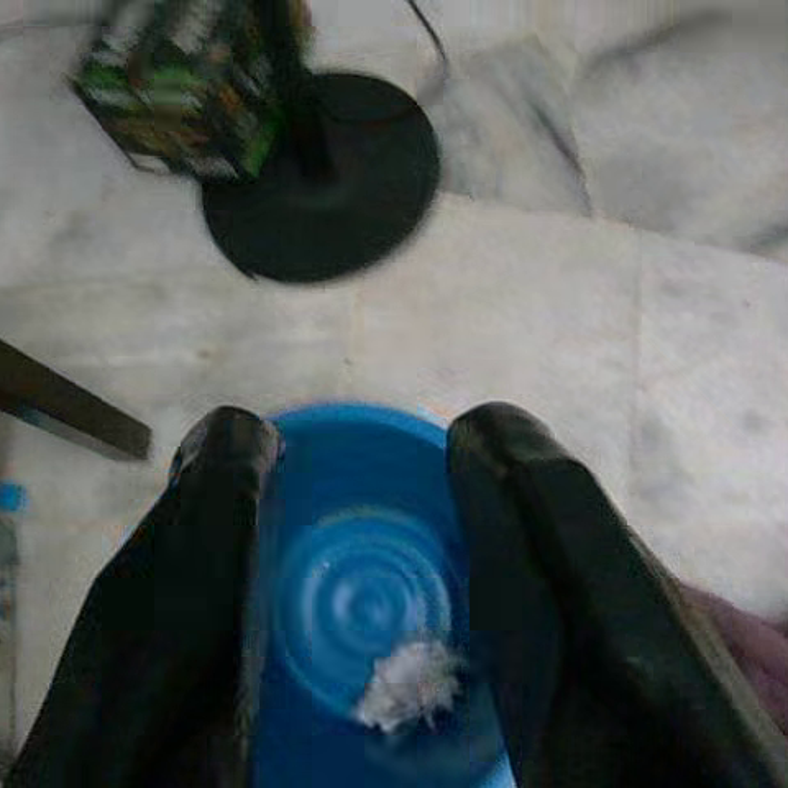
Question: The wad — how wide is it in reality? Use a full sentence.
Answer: The estimated width of the wad is 2.9 inches.

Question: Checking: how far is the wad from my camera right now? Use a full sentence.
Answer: The wad lies at roughly 21.7 inches from the camera.

